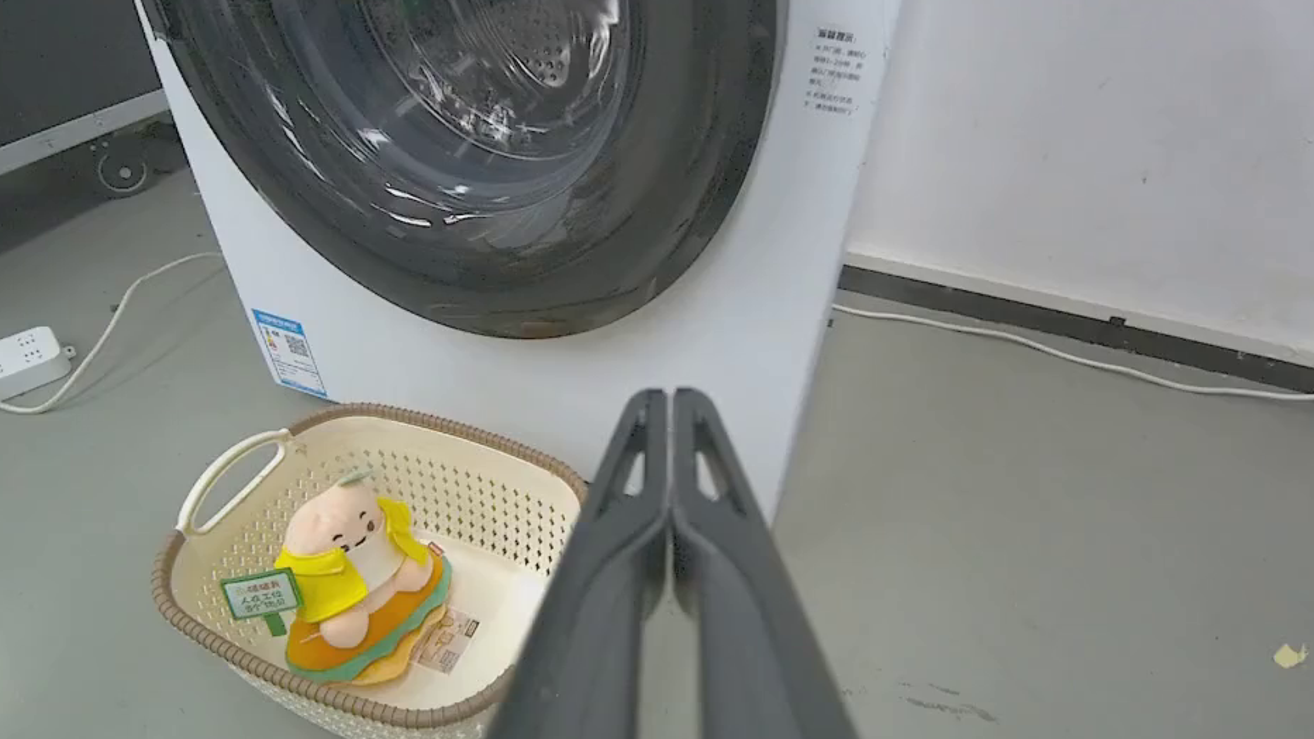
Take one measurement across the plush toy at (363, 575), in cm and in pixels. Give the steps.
Actual span ≈ 17.2 cm
Edges: (353, 474), (375, 682)
Span in pixels = √((375 - 353)² + (682 - 474)²) = 209 px
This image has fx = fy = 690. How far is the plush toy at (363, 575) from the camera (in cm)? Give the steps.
Depth = focal length · actual span / span in pixels = 690 · 17.2 / 209 = 56.8 cm
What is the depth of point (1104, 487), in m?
0.80
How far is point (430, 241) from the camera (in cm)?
54.4
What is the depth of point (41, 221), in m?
1.19
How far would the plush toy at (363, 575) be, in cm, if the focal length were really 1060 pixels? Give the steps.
Depth = focal length · actual span / span in pixels = 1060 · 17.2 / 209 = 87.2 cm
